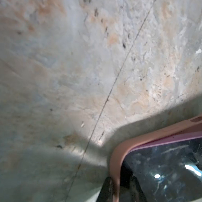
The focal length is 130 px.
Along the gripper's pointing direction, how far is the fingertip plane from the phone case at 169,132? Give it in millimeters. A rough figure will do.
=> 27
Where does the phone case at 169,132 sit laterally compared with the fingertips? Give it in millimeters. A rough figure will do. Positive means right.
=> 42
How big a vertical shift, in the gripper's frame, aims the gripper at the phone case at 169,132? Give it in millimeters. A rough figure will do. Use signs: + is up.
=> 21
